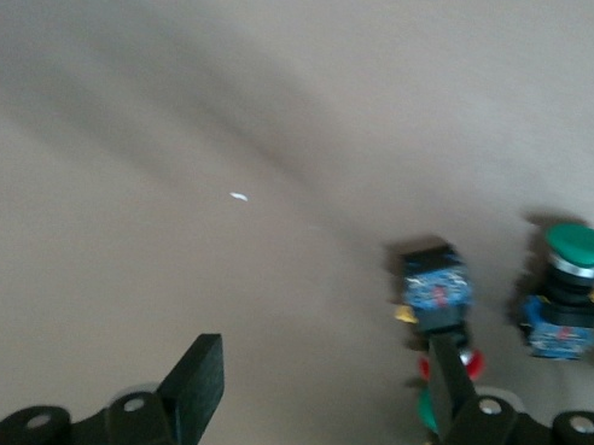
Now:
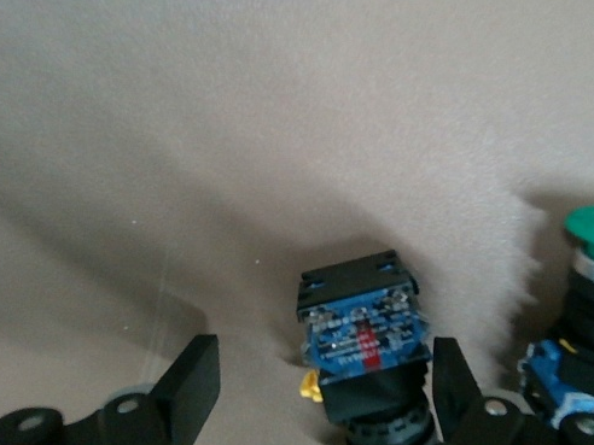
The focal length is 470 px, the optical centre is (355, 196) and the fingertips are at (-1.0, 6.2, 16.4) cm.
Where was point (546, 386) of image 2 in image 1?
[531, 318]
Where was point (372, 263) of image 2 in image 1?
[440, 253]
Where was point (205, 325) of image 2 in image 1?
[347, 284]
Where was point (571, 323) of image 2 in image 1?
[547, 287]
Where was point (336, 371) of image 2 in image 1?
[423, 307]
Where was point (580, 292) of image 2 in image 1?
[551, 273]
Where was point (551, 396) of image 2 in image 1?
[532, 324]
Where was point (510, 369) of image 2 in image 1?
[513, 309]
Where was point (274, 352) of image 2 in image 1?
[383, 296]
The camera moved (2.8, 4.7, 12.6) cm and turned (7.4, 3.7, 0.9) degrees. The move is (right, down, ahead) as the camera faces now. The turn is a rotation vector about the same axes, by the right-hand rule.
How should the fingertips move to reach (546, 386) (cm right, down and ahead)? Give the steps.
In image 1: (531, 318)
Lens distortion: small
With the camera's turn undone = (531, 318) rotated by (-7.4, -3.7, -0.9) degrees = (506, 379)
Parallax in x = 506 - 546 = -40 px
Pixels from centre = 506 - 355 = 151 px
Depth = (focal length · move right - pixels from centre · move ahead) / parallax = (470 · 2.8 - 151 · 12.6) / (-40) = (1316 - 1902.6) / (-40) = -586.6 / (-40) = 14.7 cm
Right of the camera = (x - centre x) · depth / focal length = (546 - 355) · 14.7 / 470 = 6.0 cm
Down from the camera = (y - centre y) · depth / focal length = (386 - 196) · 14.7 / 470 = 5.9 cm
From the fingertips = (right, down, depth) - fingertips = (6.0, 5.9, 14.7) - (-1.0, 6.2, 16.4) = (7.0, -0.3, -1.7) cm
Would closing now pinch that exact spot? no
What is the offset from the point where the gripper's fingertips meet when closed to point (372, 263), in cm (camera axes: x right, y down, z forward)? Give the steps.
In image 1: (440, 253)
Lens distortion: small
With the camera's turn undone = (440, 253) rotated by (-7.4, -3.7, -0.9) degrees = (412, 314)
Parallax in y = 314 - 263 = 51 px
Pixels from centre = 314 - 196 = 118 px
Depth = (focal length · move down - pixels from centre · move ahead) / parallax = (470 · 4.7 - 118 · 12.6) / 51 = (2209 - 1486.8) / 51 = 722.2 / 51 = 14.2 cm
Right of the camera = (x - centre x) · depth / focal length = (372 - 355) · 14.2 / 470 = 0.5 cm
Down from the camera = (y - centre y) · depth / focal length = (263 - 196) · 14.2 / 470 = 2.0 cm
From the fingertips = (right, down, depth) - fingertips = (0.5, 2.0, 14.2) - (-1.0, 6.2, 16.4) = (1.5, -4.2, -2.2) cm
Would closing now pinch that exact spot? no
